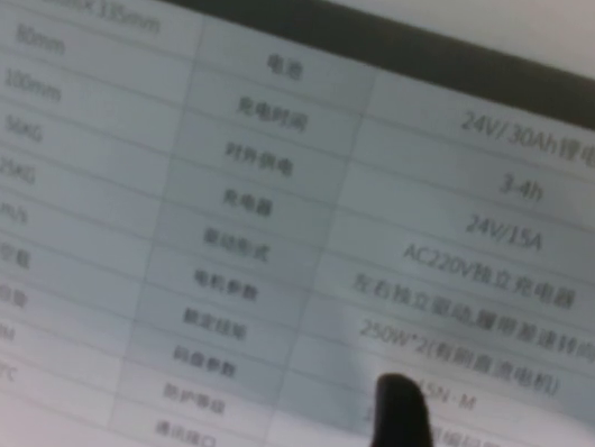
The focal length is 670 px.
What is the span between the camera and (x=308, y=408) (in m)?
0.133

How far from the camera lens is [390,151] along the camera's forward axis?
0.398 ft

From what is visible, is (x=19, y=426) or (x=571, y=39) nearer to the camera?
(x=571, y=39)

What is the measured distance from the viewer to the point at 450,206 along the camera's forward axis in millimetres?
121

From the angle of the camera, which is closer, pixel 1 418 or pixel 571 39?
pixel 571 39

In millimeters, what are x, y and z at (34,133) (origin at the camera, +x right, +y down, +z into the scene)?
(-52, -18, 134)

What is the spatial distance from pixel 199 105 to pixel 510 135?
2.20 inches

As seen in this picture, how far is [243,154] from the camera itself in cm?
12.6

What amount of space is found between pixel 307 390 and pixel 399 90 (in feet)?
0.197

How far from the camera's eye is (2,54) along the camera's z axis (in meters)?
0.133

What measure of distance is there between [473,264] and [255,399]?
51 mm

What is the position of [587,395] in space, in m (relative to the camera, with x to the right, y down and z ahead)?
(0.052, 0.031, 0.122)

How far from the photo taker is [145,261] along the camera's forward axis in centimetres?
13.4

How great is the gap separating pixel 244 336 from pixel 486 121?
6.1 centimetres

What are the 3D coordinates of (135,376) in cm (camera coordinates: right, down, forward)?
(-3.4, 3.2, 14.0)

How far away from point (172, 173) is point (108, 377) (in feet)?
0.152

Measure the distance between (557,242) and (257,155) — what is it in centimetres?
5.5

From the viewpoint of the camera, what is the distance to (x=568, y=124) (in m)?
0.115

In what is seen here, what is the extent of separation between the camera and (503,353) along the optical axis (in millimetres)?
124

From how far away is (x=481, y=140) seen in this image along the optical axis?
0.118 m
